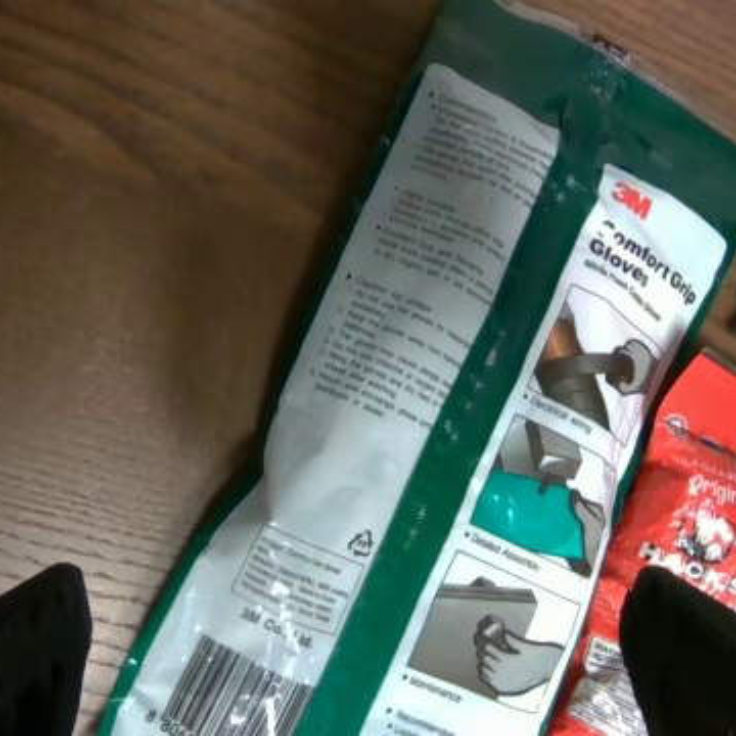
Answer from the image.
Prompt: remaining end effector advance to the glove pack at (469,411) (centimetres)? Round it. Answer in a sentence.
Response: Along the gripper's pointing direction, the glove pack at (469,411) lies ahead of the fingertips by 10 centimetres.

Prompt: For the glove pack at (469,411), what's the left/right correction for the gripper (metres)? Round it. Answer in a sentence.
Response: Measured left/right from the fingertips, the glove pack at (469,411) sits 0.04 metres to the right.

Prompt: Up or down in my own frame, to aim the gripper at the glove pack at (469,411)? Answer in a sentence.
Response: To aim directly at the glove pack at (469,411), the end effector must shift, in its own frame, down.

